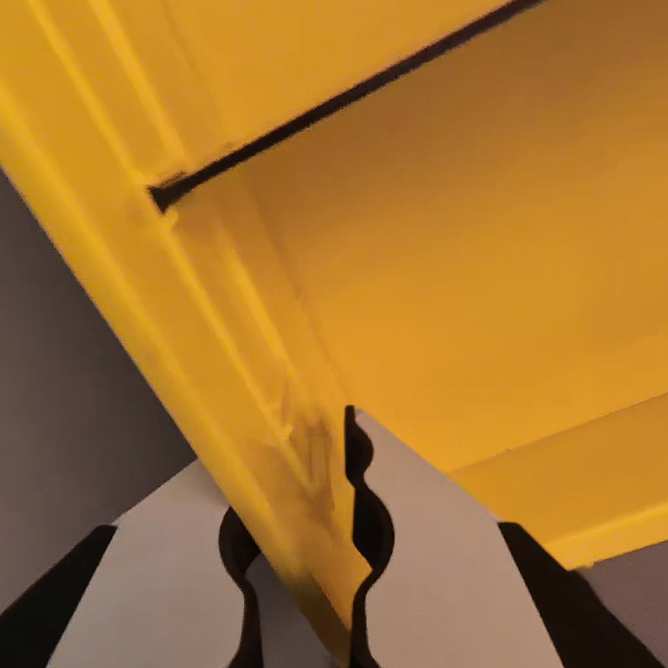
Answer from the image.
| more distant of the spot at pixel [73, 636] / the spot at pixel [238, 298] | the spot at pixel [238, 298] |
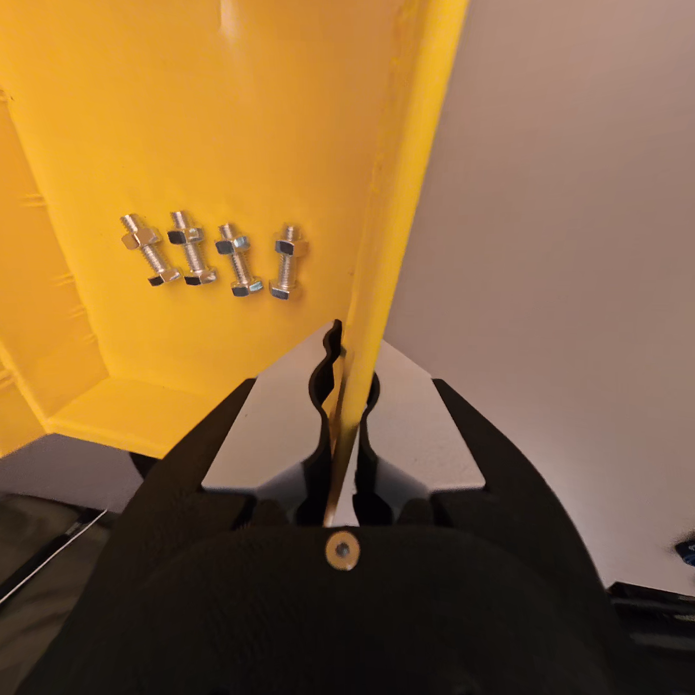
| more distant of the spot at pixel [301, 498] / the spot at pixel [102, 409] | the spot at pixel [102, 409] |
